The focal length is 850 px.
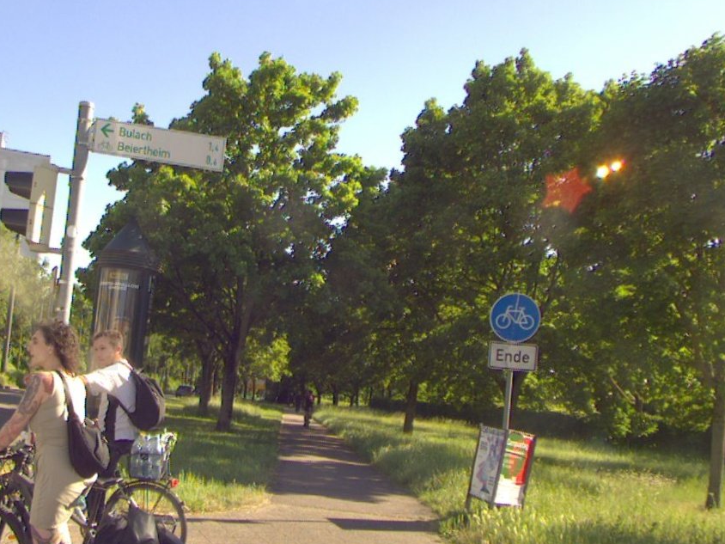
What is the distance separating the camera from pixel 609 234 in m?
20.4

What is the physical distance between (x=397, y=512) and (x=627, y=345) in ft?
31.2

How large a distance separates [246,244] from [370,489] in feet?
31.4

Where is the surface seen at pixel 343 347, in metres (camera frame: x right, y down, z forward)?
(-0.76, 2.75, 32.48)

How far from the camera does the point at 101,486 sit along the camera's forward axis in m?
4.37

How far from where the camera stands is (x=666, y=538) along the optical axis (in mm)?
9618

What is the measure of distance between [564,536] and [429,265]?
2112 centimetres

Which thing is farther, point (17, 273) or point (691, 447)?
point (691, 447)

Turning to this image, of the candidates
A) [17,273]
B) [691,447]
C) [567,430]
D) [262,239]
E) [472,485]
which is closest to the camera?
[472,485]

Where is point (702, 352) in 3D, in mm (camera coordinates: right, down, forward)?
(7090, 1747, 19697)

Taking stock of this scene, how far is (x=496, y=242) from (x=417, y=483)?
57.6 ft

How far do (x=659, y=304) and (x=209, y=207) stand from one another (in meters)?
11.2

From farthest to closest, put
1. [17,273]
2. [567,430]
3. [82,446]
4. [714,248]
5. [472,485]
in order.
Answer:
[567,430]
[17,273]
[714,248]
[472,485]
[82,446]

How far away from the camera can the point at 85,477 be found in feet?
13.8

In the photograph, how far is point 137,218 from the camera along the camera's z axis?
21123mm

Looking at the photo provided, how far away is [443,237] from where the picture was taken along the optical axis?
92.4ft

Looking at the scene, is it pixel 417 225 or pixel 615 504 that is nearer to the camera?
pixel 615 504

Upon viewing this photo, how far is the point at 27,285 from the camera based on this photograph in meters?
50.6

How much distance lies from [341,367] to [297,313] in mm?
10681

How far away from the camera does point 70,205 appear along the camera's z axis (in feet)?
19.9

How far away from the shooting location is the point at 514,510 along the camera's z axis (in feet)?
37.3

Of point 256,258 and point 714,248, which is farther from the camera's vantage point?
point 256,258

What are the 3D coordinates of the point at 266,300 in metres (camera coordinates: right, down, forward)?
(-2.86, 0.80, 25.26)
